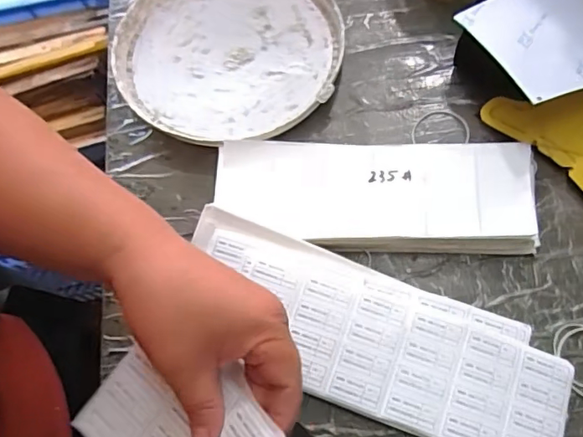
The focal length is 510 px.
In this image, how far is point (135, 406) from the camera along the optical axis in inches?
12.81

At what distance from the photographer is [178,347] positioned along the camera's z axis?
0.905 ft

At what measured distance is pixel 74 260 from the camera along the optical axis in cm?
30.0

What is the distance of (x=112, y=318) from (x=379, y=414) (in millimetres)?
224

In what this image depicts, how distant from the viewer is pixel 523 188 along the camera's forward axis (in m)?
0.393

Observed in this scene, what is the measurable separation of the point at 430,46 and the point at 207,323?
1.172 ft

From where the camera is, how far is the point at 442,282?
1.326 feet

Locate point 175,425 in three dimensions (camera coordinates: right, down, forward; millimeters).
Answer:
(-67, 122, 309)

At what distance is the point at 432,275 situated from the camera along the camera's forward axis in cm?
40.7

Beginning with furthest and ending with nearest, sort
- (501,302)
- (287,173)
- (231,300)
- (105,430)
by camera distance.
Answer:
(287,173), (501,302), (105,430), (231,300)

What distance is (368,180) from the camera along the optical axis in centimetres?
42.3

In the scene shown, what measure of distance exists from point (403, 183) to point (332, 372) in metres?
0.161

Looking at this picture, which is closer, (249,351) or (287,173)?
(249,351)

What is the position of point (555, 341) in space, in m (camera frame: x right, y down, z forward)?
(0.203, 0.094, 0.371)

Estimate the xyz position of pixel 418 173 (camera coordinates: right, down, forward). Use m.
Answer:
(0.106, -0.037, 0.416)

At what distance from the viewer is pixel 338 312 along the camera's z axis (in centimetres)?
38.3

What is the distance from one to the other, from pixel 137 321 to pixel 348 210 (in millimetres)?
194

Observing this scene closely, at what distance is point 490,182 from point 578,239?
89 mm

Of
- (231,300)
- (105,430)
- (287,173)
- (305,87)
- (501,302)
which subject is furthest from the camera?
(305,87)

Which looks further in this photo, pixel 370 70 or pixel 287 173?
pixel 370 70

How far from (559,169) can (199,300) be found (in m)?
0.325

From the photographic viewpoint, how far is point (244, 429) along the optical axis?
0.909ft

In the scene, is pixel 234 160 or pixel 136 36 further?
pixel 136 36
